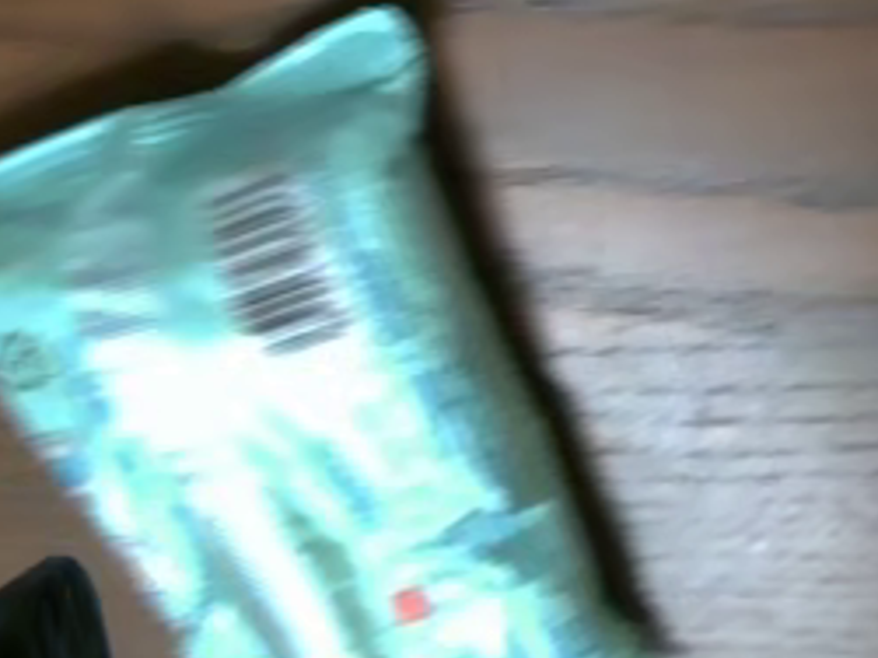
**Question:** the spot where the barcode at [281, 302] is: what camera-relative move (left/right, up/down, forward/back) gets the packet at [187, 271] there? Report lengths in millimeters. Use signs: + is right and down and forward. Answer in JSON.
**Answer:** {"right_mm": 12, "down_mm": 4, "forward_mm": 0}

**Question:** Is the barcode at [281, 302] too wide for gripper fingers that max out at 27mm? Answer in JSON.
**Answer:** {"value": false}

